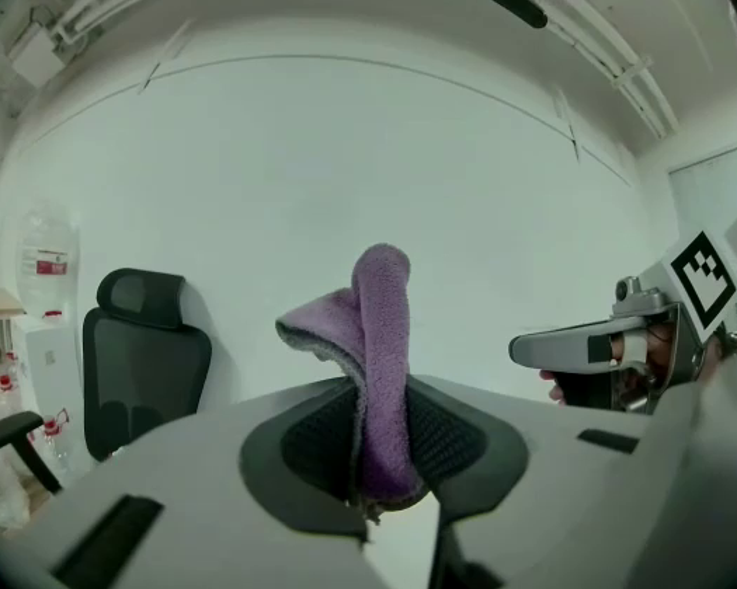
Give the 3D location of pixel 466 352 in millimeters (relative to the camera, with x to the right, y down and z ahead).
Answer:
(339, 208, 687)

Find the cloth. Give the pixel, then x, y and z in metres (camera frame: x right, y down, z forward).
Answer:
(379, 366), at (0.005, 0.035, 0.099)

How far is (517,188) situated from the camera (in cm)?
71.1

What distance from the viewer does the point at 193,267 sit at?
0.58 m

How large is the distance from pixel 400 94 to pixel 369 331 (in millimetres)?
1006

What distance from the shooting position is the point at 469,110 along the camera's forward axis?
68.1 cm

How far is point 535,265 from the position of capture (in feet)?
2.37

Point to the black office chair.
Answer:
(145, 356)

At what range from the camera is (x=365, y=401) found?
0.327 ft

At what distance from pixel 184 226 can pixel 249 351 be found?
0.48 metres

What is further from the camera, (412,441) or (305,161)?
(305,161)

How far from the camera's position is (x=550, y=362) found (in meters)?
0.13

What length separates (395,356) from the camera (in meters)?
0.10

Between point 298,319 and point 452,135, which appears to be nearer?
point 298,319

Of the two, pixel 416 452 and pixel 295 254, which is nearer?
pixel 416 452

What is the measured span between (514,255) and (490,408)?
847mm

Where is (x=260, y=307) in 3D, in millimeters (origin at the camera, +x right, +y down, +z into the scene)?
(-331, 44, 613)

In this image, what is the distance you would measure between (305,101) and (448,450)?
999mm

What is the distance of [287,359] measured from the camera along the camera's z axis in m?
0.62
